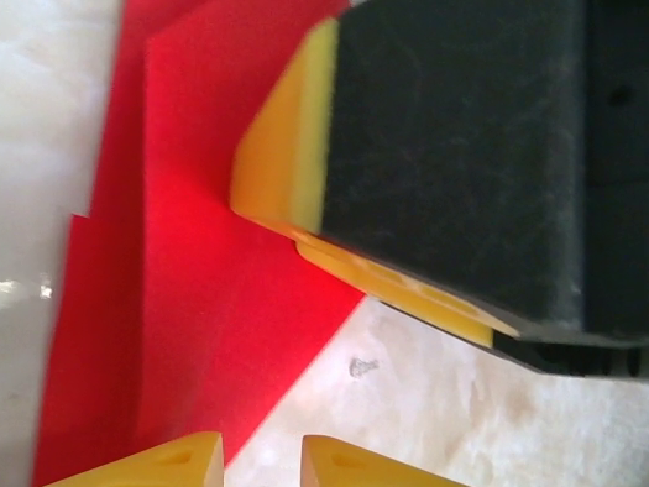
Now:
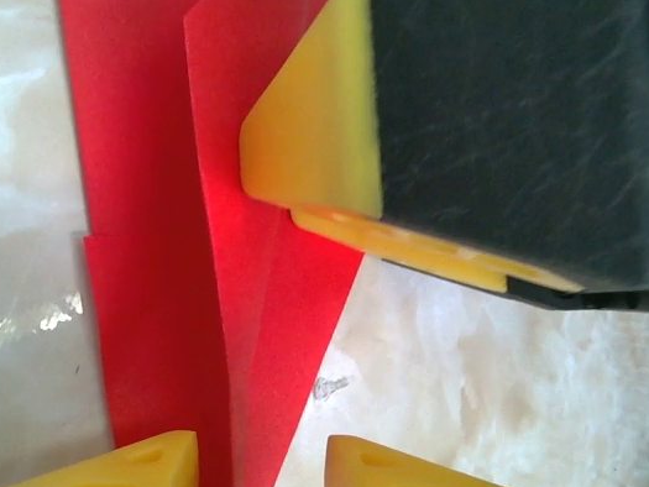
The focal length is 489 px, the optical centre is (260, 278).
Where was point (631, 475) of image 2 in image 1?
[615, 478]
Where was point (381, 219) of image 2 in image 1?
moved
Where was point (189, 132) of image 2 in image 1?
moved
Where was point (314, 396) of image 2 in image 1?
[348, 374]
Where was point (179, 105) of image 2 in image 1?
moved
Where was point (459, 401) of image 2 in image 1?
[469, 391]
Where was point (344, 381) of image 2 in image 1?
[375, 363]
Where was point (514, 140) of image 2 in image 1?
moved
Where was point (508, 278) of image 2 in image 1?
moved
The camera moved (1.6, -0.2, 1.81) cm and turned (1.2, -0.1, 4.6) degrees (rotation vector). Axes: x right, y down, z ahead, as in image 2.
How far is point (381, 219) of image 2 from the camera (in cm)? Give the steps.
Same point in image 1: it moved, so can't triangulate
Estimated depth ≈ 5.8 cm
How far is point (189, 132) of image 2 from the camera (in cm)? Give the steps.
Same point in image 1: it moved, so can't triangulate
Estimated depth ≈ 10.6 cm
